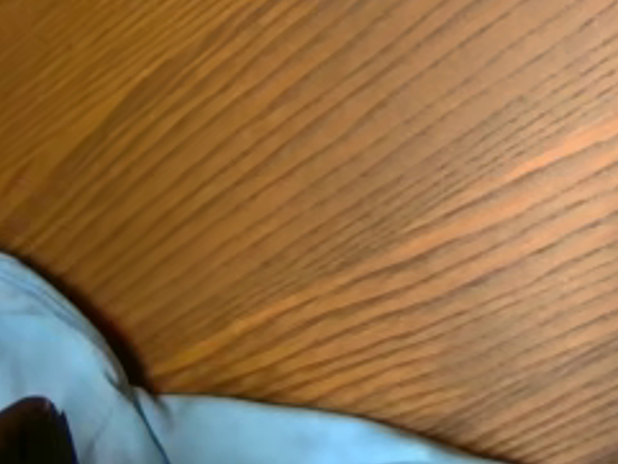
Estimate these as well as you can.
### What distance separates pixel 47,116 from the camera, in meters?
Pixel 47,116 has a depth from the camera of 0.421 meters.

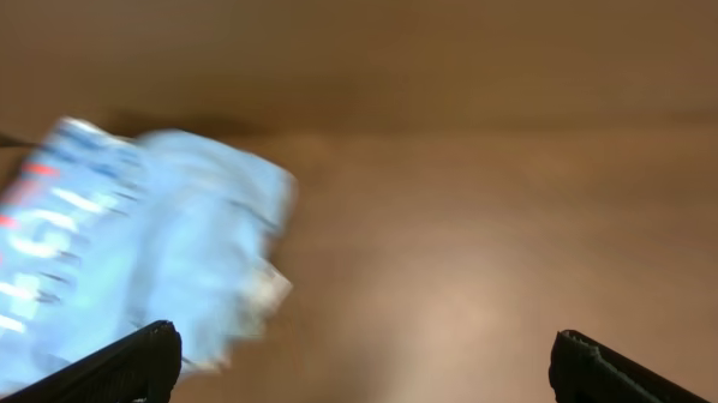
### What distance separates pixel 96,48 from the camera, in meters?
Pixel 96,48 has a depth from the camera of 0.361 meters.

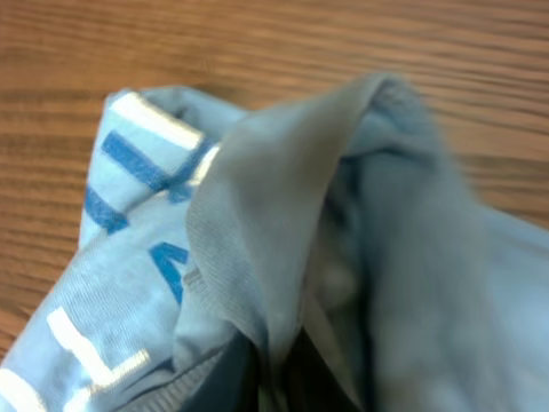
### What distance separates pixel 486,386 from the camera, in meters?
Pixel 486,386 has a depth from the camera of 0.133 meters.

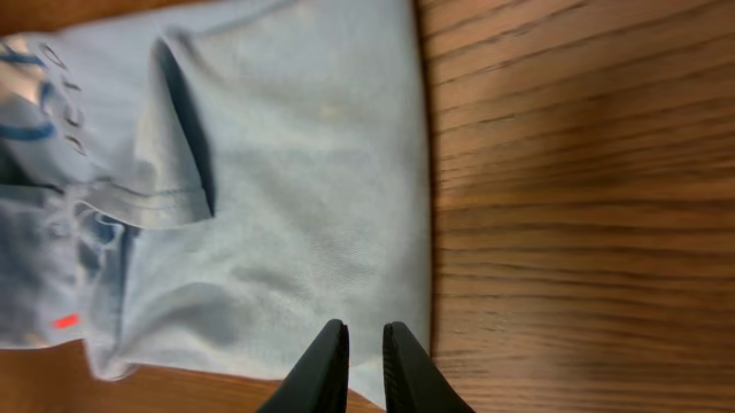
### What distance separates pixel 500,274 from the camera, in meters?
Pixel 500,274 has a depth from the camera of 0.151 meters.

